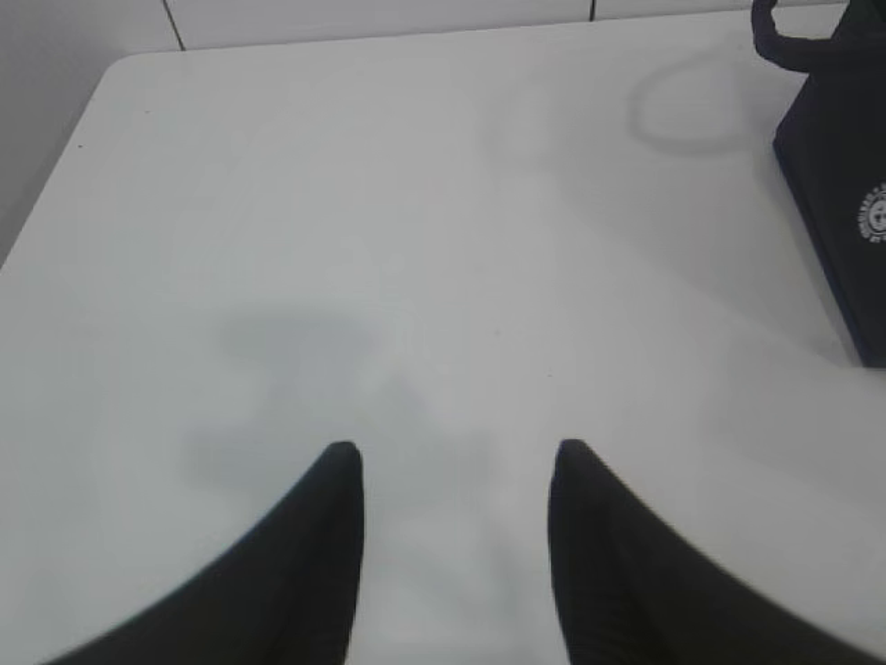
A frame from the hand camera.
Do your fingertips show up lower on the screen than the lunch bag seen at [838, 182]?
yes
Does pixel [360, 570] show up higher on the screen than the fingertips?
no
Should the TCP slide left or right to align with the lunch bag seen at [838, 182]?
right
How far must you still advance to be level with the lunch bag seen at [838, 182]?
0.339 m
